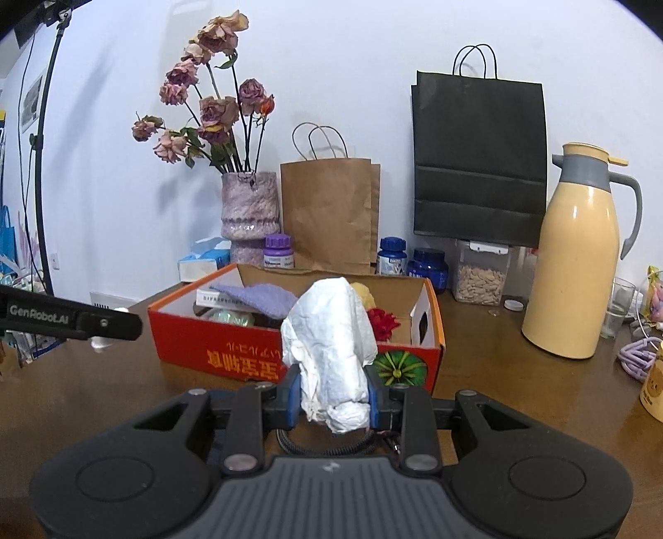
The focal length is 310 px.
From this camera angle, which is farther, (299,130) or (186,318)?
(299,130)

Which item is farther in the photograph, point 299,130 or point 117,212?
point 117,212

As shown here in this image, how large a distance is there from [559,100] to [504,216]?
1.203 ft

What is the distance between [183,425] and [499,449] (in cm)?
7.6

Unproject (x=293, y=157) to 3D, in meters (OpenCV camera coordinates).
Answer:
(-0.090, -0.332, 0.662)

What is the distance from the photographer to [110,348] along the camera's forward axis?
35.8 cm

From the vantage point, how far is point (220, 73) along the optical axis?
62.0 cm

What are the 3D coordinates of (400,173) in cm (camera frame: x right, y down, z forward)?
(14.6, -27.3, 61.6)

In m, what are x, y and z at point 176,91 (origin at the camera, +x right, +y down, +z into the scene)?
(-0.340, -0.456, 0.493)

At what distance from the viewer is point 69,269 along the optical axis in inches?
41.75

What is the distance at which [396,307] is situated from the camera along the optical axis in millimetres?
482

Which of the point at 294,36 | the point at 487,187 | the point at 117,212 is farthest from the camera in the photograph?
the point at 117,212

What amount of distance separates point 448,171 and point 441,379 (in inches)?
14.50

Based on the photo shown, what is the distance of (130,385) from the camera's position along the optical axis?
28.7 cm

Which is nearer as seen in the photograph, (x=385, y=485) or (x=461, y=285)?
(x=385, y=485)

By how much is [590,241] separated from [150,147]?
3.594 ft

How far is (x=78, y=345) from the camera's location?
1.161 feet

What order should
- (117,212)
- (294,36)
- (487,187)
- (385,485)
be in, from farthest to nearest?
(117,212) > (294,36) > (487,187) > (385,485)

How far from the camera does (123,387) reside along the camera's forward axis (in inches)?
11.09

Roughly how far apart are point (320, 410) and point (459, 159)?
1.710ft

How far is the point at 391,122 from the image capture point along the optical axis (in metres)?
0.581

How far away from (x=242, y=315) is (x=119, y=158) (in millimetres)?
914

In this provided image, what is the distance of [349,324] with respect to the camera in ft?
0.435
